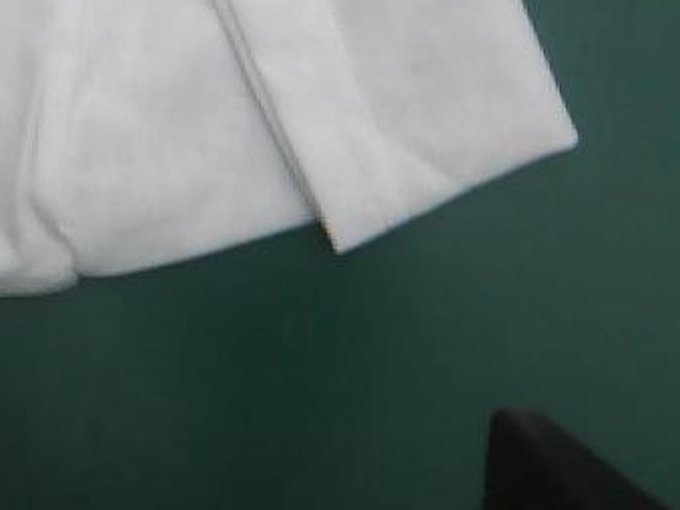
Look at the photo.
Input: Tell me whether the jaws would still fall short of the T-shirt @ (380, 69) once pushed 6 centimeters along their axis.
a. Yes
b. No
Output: a. Yes
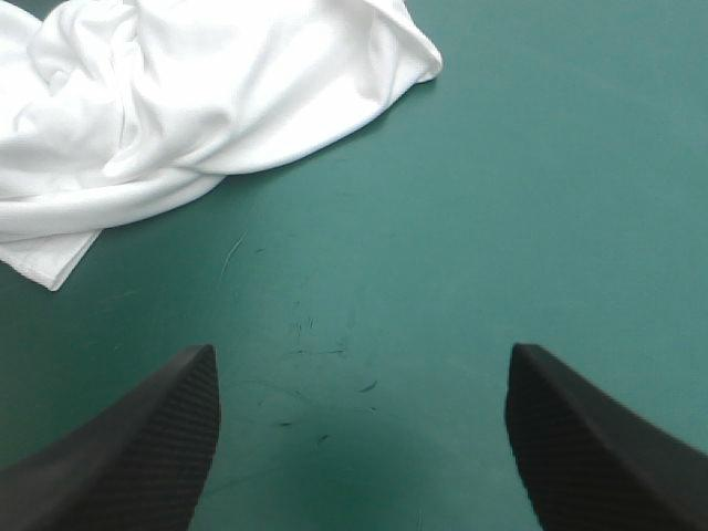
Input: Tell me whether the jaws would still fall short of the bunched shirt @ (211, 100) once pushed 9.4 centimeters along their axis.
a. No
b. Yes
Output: b. Yes
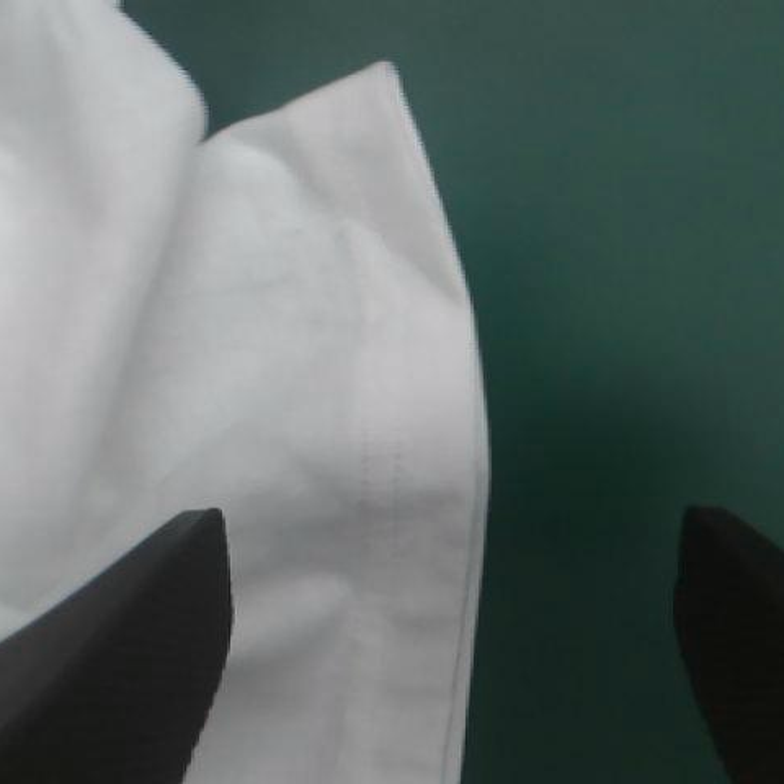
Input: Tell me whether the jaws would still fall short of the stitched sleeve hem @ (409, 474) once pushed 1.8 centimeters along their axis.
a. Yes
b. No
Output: a. Yes
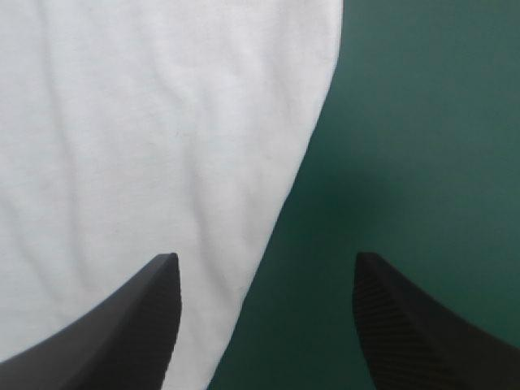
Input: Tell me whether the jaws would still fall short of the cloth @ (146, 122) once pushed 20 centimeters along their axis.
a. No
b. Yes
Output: a. No
